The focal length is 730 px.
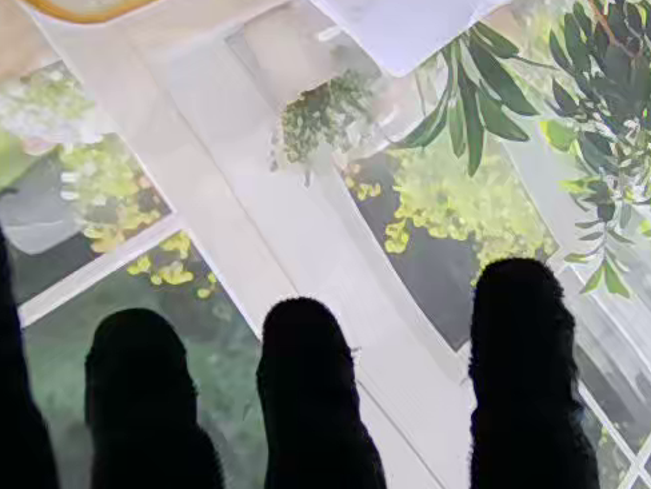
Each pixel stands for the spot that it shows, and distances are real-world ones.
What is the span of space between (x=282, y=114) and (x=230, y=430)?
238 millimetres

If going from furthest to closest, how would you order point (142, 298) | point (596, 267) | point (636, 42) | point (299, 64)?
point (636, 42), point (596, 267), point (299, 64), point (142, 298)

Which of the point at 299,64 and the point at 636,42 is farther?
the point at 636,42

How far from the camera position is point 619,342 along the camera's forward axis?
689 millimetres

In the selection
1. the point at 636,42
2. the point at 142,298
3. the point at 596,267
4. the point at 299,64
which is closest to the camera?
the point at 142,298

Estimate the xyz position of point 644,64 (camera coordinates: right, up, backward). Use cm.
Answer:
(34.3, 19.2, -79.5)

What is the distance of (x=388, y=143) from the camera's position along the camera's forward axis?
1.980 feet

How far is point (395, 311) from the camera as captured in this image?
58.2 cm

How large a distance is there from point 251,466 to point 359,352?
12.0 centimetres

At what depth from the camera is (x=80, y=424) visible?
0.447 m

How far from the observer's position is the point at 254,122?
1.800ft

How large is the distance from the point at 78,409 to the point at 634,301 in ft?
1.734

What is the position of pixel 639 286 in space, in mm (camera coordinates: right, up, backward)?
(309, -42, -723)

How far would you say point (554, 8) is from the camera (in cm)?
72.9

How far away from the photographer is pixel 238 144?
1.770ft

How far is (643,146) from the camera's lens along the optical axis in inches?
30.40

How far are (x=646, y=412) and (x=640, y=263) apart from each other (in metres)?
0.148

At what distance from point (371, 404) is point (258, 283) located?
126 millimetres

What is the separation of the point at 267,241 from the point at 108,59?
0.170m

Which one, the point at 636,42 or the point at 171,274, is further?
the point at 636,42

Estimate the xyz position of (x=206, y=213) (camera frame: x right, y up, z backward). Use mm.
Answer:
(-85, 22, -520)

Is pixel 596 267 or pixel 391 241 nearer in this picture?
pixel 391 241

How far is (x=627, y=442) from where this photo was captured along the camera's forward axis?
2.154 feet
